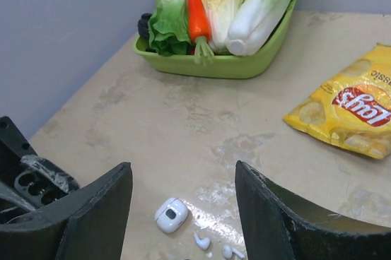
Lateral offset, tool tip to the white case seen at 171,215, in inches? 0.8 in to the left
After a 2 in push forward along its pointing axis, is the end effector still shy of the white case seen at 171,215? yes
